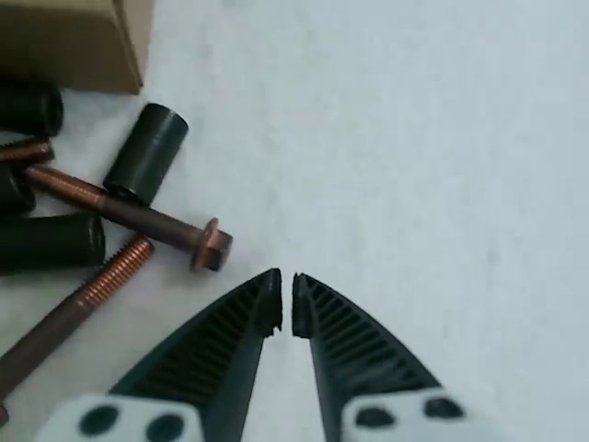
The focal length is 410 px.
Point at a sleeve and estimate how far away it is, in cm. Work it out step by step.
Location: (145, 152)
Opposite edges: (125, 196), (170, 110)
Apparent size = √((170 - 125)² + (196 - 110)²) = 97 px
Real size ≈ 3.4 cm
Depth = focal length · real size / apparent size = 410 · 3.4 / 97 = 14.4 cm
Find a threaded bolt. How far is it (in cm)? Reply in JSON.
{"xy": [74, 308], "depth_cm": 12.8}
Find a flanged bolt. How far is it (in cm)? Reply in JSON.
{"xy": [128, 213], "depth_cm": 13.9}
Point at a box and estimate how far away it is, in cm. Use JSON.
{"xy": [74, 41], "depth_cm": 12.8}
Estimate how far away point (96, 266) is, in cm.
13.4
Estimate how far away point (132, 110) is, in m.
0.161
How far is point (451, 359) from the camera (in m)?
0.167
